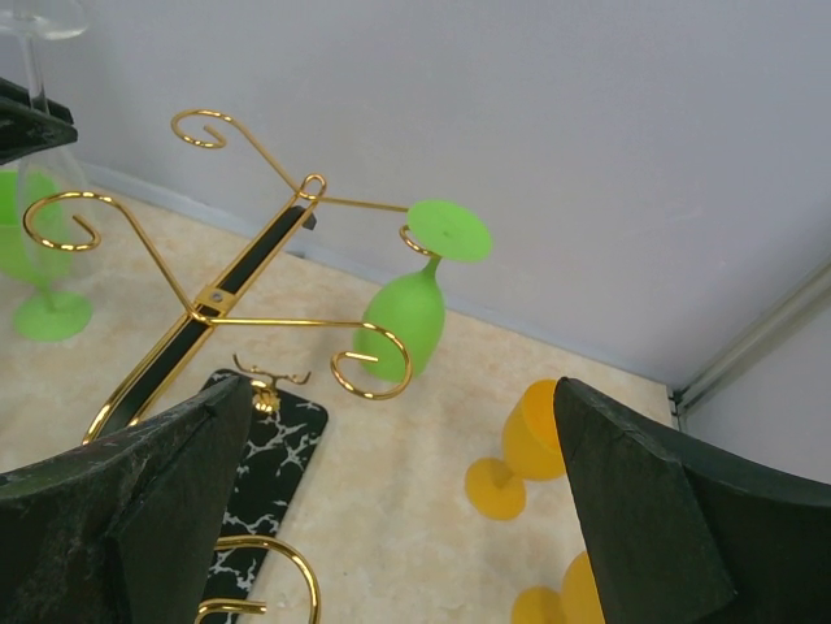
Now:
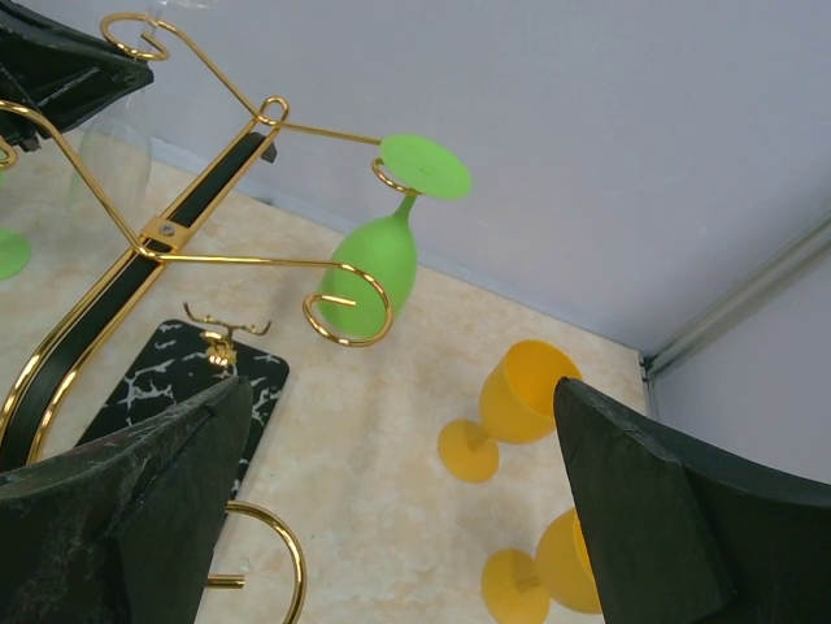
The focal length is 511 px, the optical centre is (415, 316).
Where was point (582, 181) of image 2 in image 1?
[596, 224]
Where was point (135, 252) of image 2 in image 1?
[189, 317]
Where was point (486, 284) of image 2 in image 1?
[509, 324]
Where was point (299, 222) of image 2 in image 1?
[330, 273]
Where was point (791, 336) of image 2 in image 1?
[818, 367]
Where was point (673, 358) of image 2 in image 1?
[702, 391]
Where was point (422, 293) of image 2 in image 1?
[448, 336]
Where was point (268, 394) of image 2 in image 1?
[307, 440]
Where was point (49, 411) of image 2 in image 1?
hidden
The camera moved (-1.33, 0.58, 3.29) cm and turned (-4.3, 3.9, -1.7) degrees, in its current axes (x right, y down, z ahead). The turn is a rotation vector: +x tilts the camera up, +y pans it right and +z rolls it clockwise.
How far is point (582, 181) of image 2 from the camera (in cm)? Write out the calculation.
Match in image 1: (596, 224)
Lens distortion: small
With the camera's turn undone = (596, 224) rotated by (4.3, -3.9, 1.7) degrees = (563, 191)
Shift in x = 563 - 582 = -19 px
Pixels from centre = 563 - 415 = 148 px
Depth = (focal length * move right - pixels from centre * move ahead) / shift = (511 * (-1.33) - 148 * 3.29) / (-19) = (-679.63 - 486.92) / (-19) = -1166.55 / (-19) = 61.4 cm
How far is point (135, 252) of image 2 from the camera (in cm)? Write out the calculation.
Match in image 1: (189, 317)
Lens distortion: small
With the camera's turn undone = (189, 317) rotated by (4.3, -3.9, 1.7) degrees = (146, 270)
Shift in y = 270 - 252 = 18 px
Pixels from centre = 270 - 316 = -46 px
Depth = (focal length * move down - pixels from centre * move ahead) / shift = (511 * 0.58 - (-46) * 3.29) / 18 = (296.38 - (-151.34)) / 18 = 447.72 / 18 = 24.9 cm
